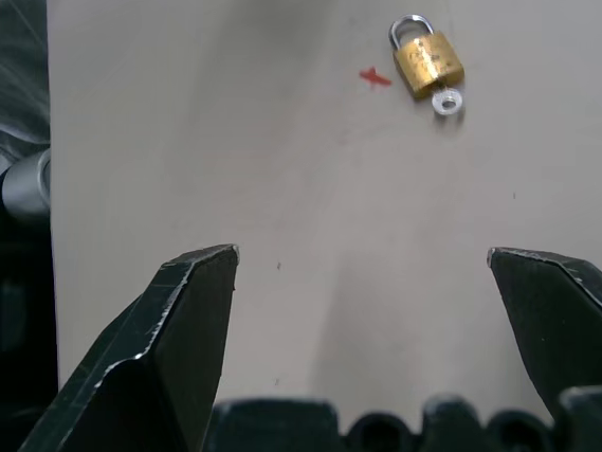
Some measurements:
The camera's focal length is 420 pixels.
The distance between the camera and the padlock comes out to 6.4 in.
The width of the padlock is 0.8 in.
